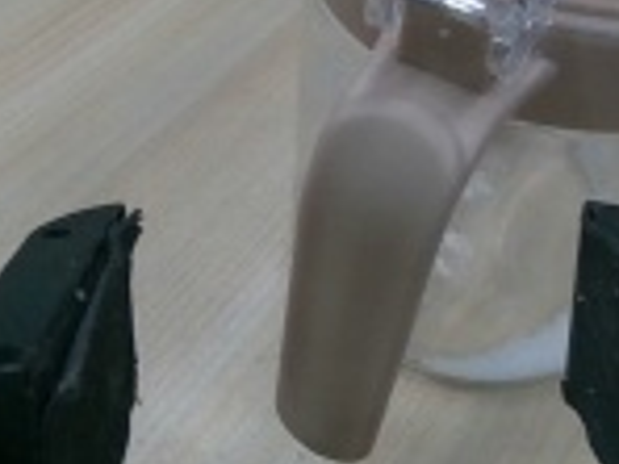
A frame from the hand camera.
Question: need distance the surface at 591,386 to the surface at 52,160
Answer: 15.2 cm

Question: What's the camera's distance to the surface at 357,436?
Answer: 14.5 cm

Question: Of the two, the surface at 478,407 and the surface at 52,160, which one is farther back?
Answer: The surface at 52,160

